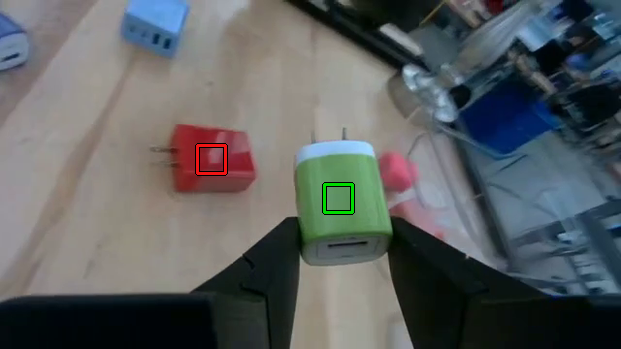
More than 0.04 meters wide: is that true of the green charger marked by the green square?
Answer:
no
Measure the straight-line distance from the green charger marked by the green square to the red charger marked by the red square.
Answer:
0.155 meters
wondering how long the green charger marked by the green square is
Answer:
0.041 meters
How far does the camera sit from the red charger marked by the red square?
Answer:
0.225 meters
